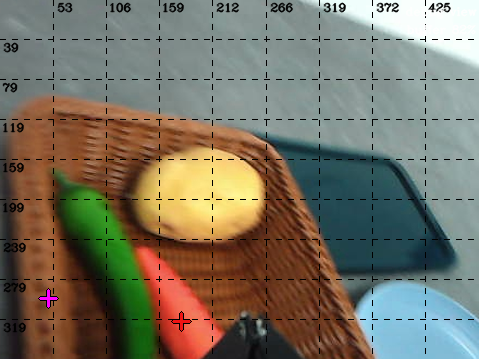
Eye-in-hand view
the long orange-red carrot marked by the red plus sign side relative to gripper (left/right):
Left.
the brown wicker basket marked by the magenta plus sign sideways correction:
Left: 94 mm.
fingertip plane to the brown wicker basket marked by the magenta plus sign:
96 mm.
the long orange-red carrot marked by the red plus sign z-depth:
283 mm.
